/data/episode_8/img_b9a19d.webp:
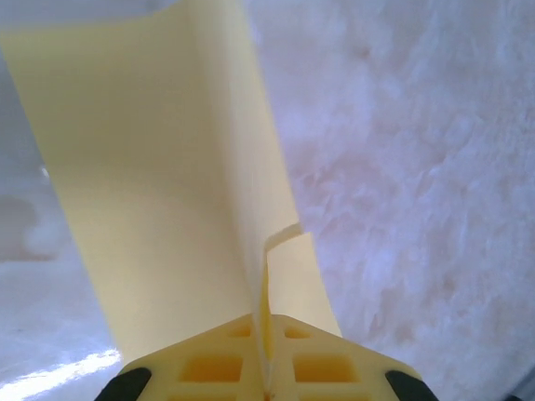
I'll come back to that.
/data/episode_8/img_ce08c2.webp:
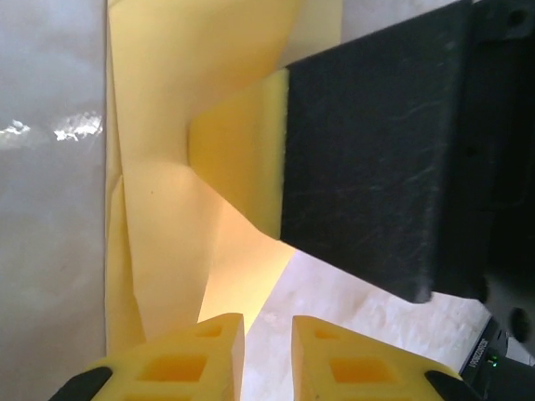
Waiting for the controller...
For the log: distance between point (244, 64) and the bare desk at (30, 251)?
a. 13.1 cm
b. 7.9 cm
b.
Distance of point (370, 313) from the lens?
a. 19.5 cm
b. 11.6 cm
a.
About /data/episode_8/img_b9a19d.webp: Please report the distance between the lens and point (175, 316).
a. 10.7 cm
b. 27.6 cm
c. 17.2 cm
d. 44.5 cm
c.
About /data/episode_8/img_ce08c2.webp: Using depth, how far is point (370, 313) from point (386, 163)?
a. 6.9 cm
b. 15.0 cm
b.
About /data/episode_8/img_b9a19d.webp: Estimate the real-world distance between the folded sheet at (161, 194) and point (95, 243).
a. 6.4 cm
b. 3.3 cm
b.
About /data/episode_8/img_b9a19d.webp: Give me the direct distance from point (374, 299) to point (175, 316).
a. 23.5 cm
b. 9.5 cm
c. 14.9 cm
c.
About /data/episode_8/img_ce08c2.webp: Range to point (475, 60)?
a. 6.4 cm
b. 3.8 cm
a.
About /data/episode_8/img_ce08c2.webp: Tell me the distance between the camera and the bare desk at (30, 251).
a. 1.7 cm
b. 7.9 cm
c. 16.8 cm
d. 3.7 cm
b.
